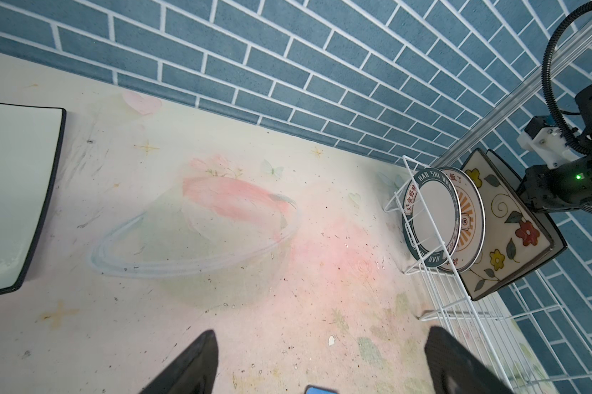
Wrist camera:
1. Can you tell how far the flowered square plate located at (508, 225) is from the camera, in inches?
~16.1 inches
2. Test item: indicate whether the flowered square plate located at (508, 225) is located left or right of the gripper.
Right
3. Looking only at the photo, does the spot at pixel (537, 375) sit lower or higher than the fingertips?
Lower
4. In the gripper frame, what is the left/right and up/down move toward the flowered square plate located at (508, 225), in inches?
12.7 inches right, then 5.2 inches down
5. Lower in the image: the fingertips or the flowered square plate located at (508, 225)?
The fingertips
